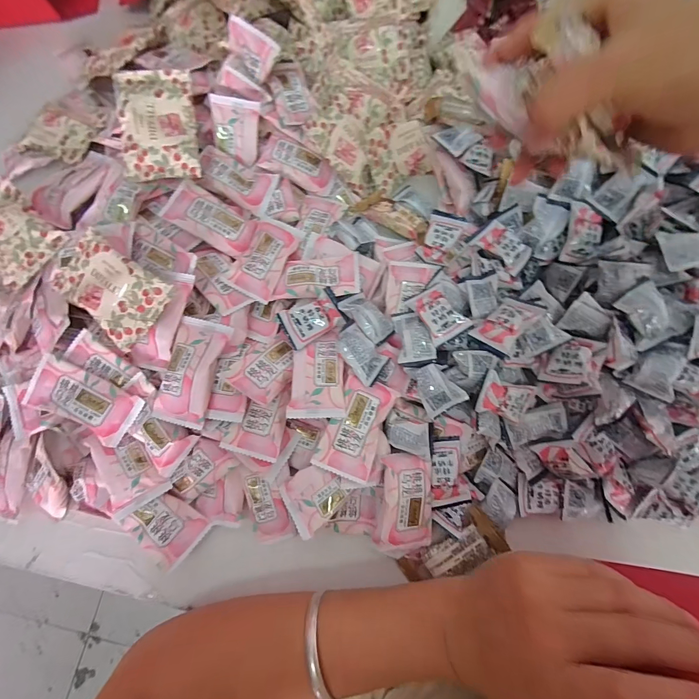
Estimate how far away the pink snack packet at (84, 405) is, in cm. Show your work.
Edge pixels: (33, 375), (131, 426)
Real size: about 7.9 cm
Size in pixels = sqrt((131 - 33)^2 + (426 - 375)^2) = 110 px
Focal length: about 350 px
Depth = focal length * real size / size in pixels = 350 * 7.9 / 110 = 25.1 cm
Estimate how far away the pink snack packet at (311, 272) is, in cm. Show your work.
Edge pixels: (274, 291), (359, 279)
Real size: about 6.9 cm
Size in pixels = sqrt((359 - 274)^2 + (291 - 279)^2) = 86 px
Depth = focal length * real size / size in pixels = 350 * 6.9 / 86 = 28.1 cm
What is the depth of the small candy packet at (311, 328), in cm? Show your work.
Edge pixels: (285, 333), (335, 307)
Real size: about 4.2 cm
Size in pixels = sqrt((335 - 285)^2 + (333 - 307)^2) = 56 px
Depth = focal length * real size / size in pixels = 350 * 4.2 / 56 = 26.2 cm
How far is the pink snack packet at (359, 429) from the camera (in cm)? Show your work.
Edge pixels: (380, 384), (341, 477)
Real size: about 7.0 cm
Size in pixels = sqrt((380 - 341)^2 + (477 - 384)^2) = 101 px
Depth = focal length * real size / size in pixels = 350 * 7.0 / 101 = 24.3 cm
